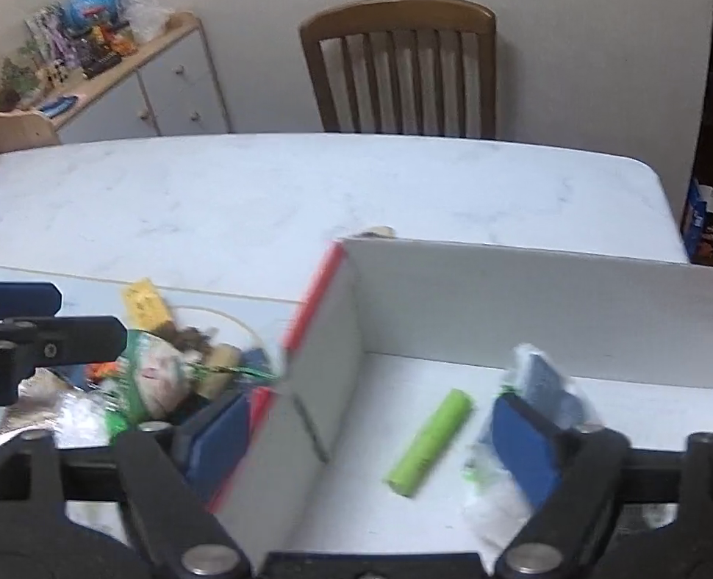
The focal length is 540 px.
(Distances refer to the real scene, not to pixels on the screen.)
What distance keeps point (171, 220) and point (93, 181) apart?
23.1 centimetres

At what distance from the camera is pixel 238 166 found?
0.683 metres

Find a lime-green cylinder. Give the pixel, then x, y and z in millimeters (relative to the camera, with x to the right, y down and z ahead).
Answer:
(431, 442), at (47, 98, 338)

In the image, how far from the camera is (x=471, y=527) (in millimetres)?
302

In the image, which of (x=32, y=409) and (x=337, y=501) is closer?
(x=337, y=501)

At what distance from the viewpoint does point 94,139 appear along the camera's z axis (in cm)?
102.0

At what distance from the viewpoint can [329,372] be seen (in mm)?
350

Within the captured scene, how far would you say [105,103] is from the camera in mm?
1033

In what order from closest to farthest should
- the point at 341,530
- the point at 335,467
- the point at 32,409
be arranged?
the point at 341,530, the point at 335,467, the point at 32,409

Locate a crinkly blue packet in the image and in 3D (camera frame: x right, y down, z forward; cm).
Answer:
(541, 383), at (10.7, 5.5, 30.3)

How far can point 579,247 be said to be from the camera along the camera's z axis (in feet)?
1.551

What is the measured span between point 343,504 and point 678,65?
1.255 meters

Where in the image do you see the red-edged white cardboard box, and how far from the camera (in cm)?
(534, 303), 33.9 cm

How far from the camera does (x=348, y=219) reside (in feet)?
1.831

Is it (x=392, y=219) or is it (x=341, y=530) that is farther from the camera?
(x=392, y=219)

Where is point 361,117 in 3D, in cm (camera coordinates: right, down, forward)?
(1.1, -43.2, 133.6)

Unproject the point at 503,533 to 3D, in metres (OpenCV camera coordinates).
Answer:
(0.082, 0.139, 0.280)

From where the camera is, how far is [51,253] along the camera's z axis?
2.033 feet

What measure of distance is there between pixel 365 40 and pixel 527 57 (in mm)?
388

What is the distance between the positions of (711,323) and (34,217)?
2.687 feet
